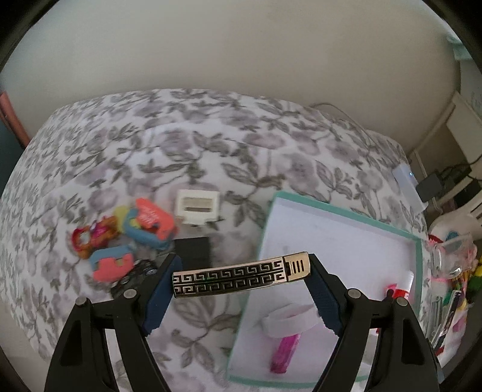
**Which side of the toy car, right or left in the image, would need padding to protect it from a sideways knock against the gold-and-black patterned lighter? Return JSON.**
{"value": "right"}

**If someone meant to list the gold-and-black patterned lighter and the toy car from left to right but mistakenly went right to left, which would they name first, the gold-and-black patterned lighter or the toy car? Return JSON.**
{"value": "the gold-and-black patterned lighter"}

